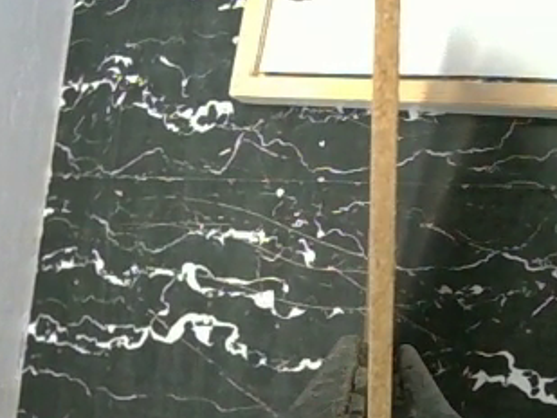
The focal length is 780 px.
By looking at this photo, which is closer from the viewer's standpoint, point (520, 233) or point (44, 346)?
point (520, 233)

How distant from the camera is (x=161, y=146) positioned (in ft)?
2.191

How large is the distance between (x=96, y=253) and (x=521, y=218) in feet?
1.222

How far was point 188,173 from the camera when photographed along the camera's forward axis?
645 mm

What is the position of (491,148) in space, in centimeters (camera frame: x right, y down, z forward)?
(13.9, -4.0, 49.9)

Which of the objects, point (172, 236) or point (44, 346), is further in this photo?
point (44, 346)

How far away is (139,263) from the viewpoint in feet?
2.158

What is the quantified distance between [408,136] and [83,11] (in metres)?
0.364

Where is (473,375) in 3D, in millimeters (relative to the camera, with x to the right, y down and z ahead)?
(124, 106, 478)

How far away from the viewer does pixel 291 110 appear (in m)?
0.597

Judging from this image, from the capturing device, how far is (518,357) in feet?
1.520

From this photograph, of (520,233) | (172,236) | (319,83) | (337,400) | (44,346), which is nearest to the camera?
(337,400)

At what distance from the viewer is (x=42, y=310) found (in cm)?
71.4

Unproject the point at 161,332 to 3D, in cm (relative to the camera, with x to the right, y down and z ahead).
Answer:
(-9.1, 9.9, 63.3)

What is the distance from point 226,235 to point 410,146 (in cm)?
16.4

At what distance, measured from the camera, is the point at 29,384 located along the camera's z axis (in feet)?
2.325

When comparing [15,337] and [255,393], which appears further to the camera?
[15,337]

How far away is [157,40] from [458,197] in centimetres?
31.6

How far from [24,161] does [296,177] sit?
27.8 centimetres

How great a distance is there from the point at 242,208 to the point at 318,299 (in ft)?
0.330

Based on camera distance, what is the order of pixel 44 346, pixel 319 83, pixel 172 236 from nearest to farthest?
pixel 319 83, pixel 172 236, pixel 44 346

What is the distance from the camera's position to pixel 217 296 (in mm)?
607

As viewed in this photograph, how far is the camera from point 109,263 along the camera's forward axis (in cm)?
67.8
